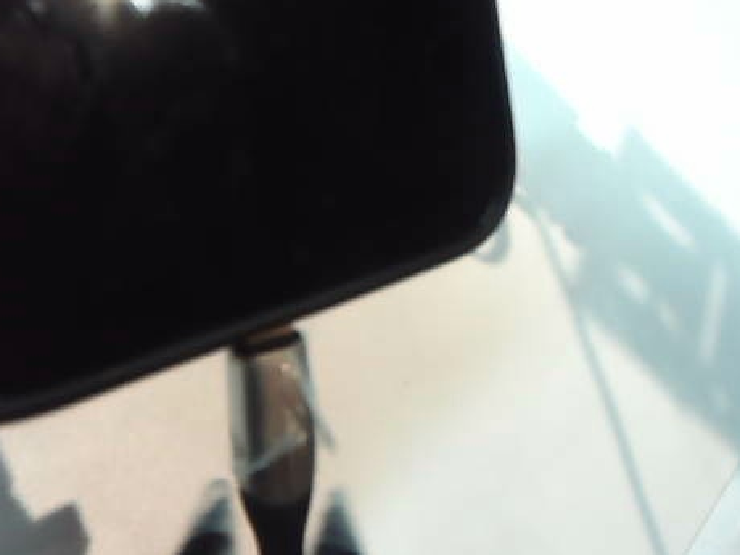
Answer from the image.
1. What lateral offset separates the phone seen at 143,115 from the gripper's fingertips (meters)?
0.010 left
